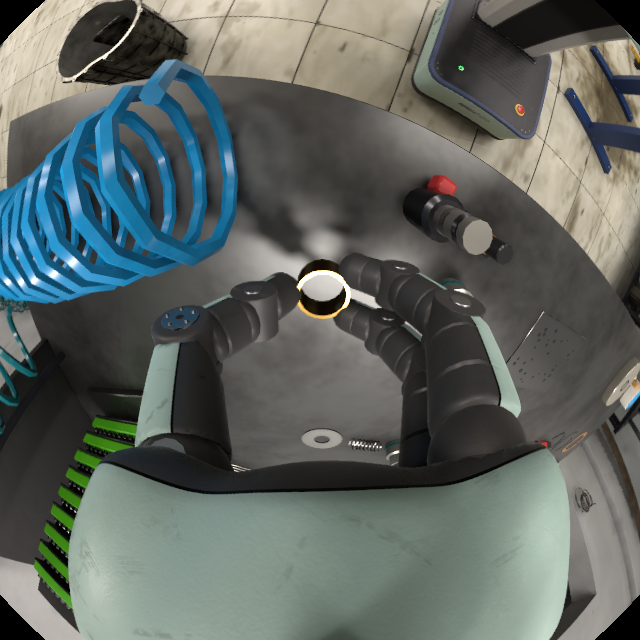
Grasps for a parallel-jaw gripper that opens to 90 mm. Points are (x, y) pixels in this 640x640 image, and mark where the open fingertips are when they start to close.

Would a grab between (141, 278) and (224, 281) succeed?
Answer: No

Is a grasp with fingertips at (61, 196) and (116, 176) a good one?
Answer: No

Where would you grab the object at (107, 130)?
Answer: [[125, 232], [239, 231]]

